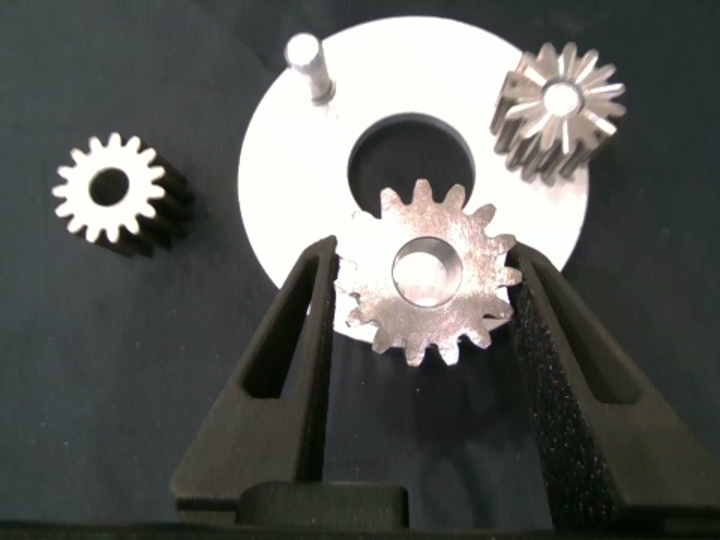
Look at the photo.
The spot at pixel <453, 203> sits 0.11 meters from the camera.
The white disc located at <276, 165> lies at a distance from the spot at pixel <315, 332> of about 0.12 meters.
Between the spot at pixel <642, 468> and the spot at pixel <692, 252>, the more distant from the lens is the spot at pixel <692, 252>.
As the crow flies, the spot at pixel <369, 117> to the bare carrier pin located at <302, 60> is 0.04 meters.
